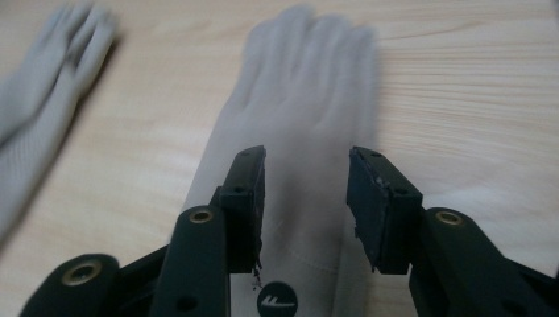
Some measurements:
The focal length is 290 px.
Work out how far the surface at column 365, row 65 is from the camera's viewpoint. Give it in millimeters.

166 millimeters

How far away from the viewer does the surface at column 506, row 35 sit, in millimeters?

164 millimeters

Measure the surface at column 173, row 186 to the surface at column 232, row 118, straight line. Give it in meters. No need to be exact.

0.05 meters

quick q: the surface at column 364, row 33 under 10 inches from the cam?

Yep

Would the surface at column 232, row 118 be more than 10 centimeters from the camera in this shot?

Yep

